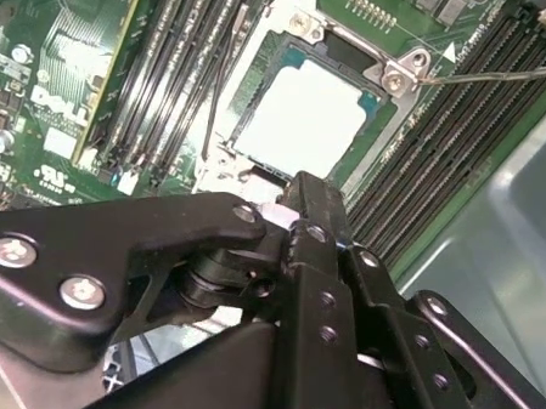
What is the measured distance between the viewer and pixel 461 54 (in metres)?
0.20

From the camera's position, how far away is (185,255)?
10.0cm

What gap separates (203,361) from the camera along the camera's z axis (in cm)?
7.2

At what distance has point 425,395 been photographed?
0.08 metres

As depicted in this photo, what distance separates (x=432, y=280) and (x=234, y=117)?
0.13m

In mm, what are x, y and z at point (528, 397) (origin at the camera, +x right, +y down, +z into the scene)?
(53, 40, 97)

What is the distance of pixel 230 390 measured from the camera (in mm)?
69

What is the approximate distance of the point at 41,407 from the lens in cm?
6.1

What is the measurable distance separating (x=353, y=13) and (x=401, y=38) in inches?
0.90

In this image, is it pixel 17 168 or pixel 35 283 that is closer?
pixel 35 283

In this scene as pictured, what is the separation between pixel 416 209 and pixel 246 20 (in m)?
0.12

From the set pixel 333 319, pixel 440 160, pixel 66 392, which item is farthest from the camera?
pixel 440 160

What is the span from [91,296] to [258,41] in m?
0.16

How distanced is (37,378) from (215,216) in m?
0.05

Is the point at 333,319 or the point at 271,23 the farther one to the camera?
the point at 271,23

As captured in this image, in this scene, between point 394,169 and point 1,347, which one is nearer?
point 1,347

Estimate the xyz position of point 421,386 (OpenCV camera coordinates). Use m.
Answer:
(0.025, 0.031, 0.079)

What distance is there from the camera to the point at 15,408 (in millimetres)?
61

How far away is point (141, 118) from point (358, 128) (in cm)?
9.8

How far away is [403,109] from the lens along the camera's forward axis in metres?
0.22

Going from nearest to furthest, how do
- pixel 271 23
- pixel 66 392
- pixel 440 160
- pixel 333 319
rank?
pixel 66 392
pixel 333 319
pixel 271 23
pixel 440 160

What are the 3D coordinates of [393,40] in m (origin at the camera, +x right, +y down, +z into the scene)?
(0.051, -0.069, 0.204)

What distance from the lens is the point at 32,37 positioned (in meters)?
0.21
